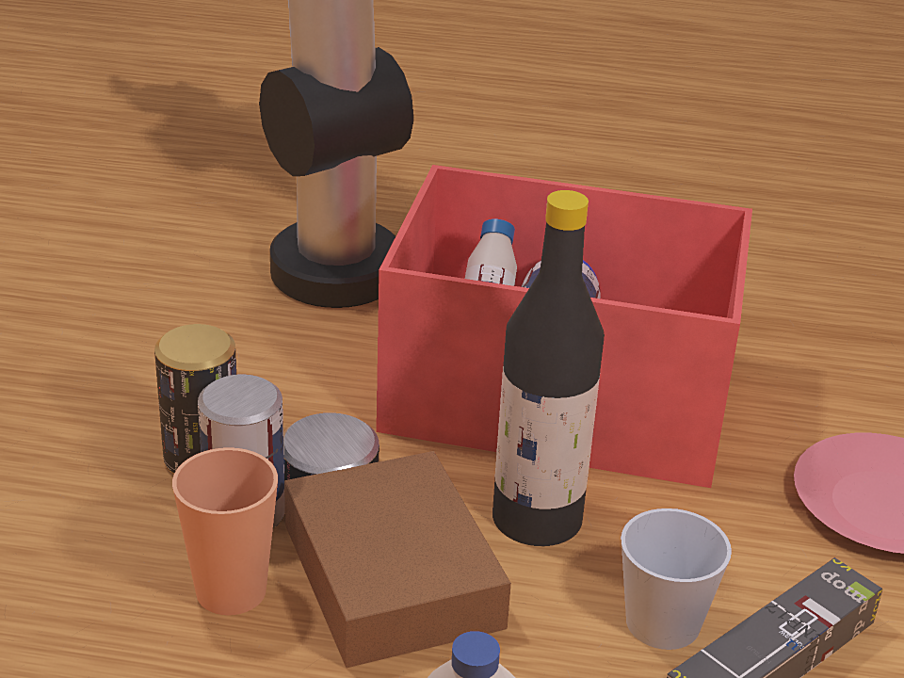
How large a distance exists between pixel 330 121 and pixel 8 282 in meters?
0.389

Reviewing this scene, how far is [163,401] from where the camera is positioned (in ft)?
4.084

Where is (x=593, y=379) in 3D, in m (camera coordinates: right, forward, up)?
(0.109, 1.157, -0.032)

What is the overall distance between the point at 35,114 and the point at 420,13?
606mm

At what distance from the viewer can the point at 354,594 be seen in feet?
3.621

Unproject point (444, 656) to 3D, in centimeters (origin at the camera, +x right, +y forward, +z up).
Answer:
(-0.5, 112.2, -23.8)

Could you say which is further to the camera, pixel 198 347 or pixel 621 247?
pixel 621 247

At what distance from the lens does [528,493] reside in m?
1.202

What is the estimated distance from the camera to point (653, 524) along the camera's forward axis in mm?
1152

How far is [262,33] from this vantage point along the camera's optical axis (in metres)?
2.100

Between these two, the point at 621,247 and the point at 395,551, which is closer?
the point at 395,551

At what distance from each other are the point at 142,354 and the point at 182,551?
287 millimetres

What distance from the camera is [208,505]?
1.156m

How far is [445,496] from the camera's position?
3.941 ft

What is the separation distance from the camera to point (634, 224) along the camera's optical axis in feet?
4.590

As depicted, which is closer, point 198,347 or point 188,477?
point 188,477

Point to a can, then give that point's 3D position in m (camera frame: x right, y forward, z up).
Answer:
(328, 444), at (-0.105, 1.273, -0.090)

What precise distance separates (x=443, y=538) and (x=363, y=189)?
450 mm
